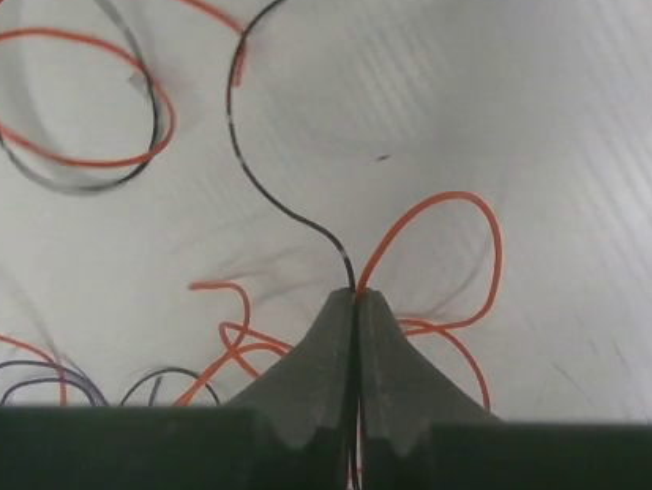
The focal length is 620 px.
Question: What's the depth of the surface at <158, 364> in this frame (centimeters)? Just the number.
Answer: 27.8

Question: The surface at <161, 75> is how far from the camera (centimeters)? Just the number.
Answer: 22.5

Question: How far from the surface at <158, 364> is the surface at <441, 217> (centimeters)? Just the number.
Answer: 14.5

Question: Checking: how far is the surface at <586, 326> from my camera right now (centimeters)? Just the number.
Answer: 21.6

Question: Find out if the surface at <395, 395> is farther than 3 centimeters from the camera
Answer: yes

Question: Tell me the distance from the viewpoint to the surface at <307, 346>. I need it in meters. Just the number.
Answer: 0.107

